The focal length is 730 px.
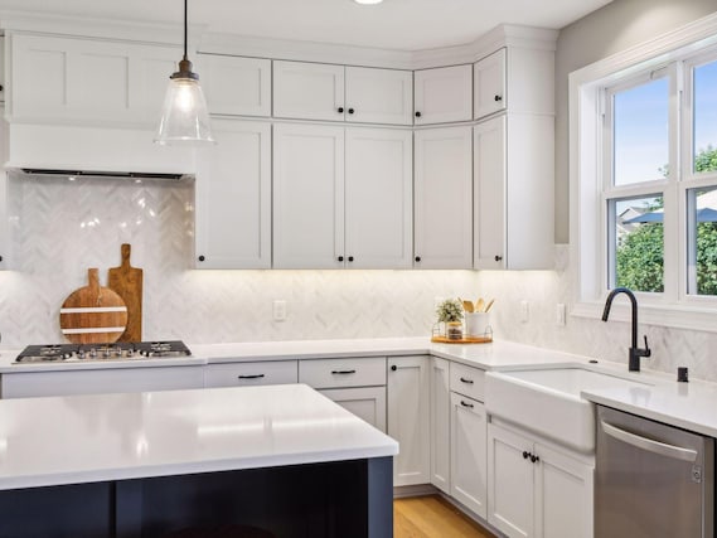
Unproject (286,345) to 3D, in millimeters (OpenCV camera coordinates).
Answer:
(-422, 451, 4307)

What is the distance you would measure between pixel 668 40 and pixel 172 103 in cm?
216

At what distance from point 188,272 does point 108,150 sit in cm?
89

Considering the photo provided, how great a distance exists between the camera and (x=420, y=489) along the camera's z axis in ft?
14.0

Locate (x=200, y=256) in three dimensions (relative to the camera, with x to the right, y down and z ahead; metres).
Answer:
(-0.87, -0.07, 4.06)

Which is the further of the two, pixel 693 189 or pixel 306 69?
pixel 306 69

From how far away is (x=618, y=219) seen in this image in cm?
370

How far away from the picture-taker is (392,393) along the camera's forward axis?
4104mm

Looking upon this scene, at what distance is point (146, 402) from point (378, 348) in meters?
1.87

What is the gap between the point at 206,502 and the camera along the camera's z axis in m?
2.14

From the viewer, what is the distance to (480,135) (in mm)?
4218

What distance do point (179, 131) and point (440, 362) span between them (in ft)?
7.40

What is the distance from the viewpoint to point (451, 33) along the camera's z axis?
409cm

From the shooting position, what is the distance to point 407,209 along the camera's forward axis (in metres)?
4.46

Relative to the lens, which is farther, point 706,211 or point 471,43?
point 471,43

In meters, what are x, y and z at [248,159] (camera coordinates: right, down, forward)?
(-0.62, -0.62, 4.15)

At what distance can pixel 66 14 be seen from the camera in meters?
3.73

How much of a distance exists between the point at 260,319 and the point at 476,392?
58.6 inches

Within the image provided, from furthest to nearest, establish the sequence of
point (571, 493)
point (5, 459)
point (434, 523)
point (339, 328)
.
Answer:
1. point (339, 328)
2. point (434, 523)
3. point (571, 493)
4. point (5, 459)

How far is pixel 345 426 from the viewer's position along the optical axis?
6.93ft

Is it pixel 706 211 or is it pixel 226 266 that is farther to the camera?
pixel 226 266

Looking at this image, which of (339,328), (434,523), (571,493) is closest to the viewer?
(571,493)

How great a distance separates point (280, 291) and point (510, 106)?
1.75 m
